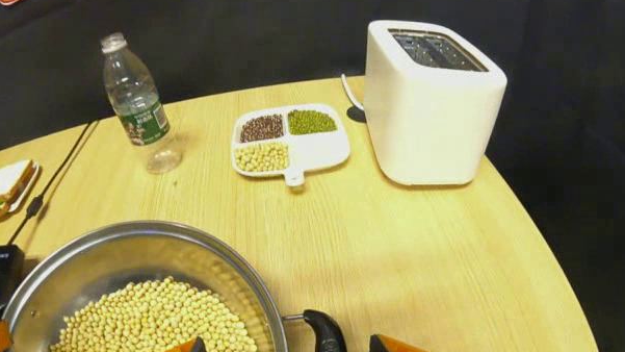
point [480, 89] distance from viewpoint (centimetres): 27
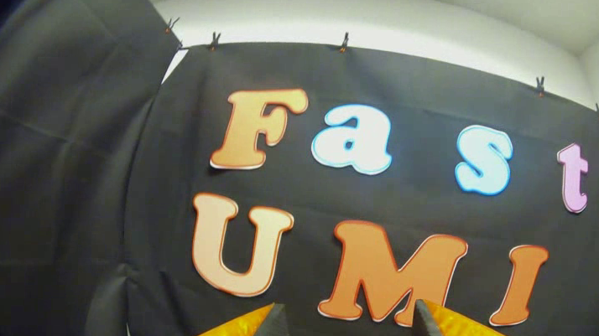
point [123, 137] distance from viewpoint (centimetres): 74
